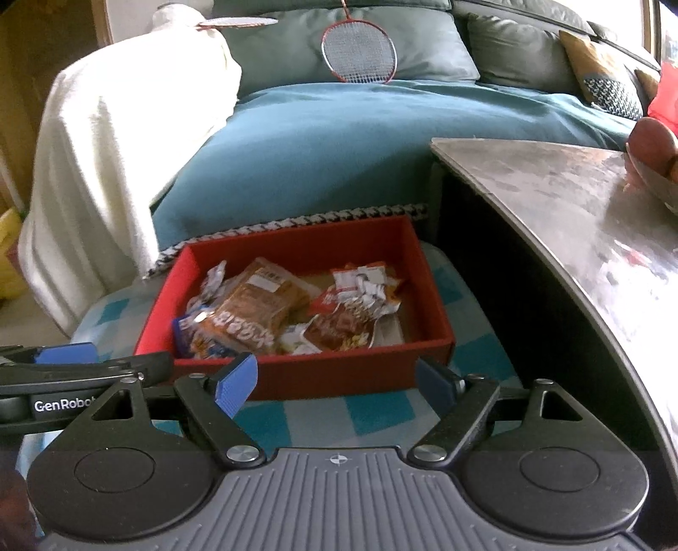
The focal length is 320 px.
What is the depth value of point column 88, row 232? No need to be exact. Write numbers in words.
thirty-five centimetres

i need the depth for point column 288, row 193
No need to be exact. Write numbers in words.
thirty-five centimetres

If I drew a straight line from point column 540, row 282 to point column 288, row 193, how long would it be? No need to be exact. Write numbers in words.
twenty-eight centimetres

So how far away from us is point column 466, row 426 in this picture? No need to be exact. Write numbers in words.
seven centimetres

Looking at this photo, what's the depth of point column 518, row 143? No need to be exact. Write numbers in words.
thirty-four centimetres

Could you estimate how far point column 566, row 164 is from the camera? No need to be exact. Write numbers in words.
twenty-nine centimetres

